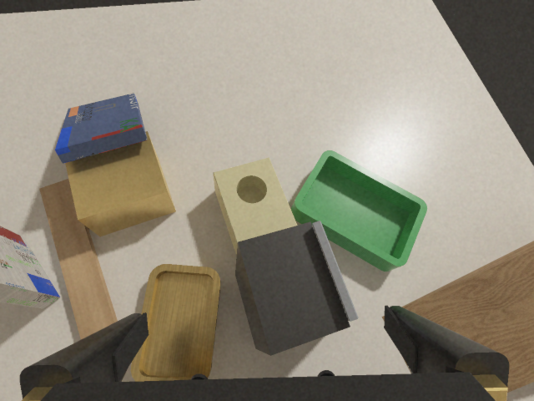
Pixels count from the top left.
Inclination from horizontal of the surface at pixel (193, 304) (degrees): 0°
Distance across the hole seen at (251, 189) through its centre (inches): 0.9 in
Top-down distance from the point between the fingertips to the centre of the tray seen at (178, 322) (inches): 2.0 in
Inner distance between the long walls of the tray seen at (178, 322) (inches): 1.5 in
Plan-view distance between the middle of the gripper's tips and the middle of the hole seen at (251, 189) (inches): 3.6 in
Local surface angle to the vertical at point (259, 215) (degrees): 90°
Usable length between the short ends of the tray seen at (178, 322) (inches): 2.6 in
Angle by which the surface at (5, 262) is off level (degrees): 90°
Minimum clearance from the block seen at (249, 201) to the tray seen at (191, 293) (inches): 0.7 in
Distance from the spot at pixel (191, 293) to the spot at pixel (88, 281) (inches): 2.8 in
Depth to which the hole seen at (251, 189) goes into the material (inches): 0.7 in
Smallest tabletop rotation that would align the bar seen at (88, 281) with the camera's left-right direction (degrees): 64°
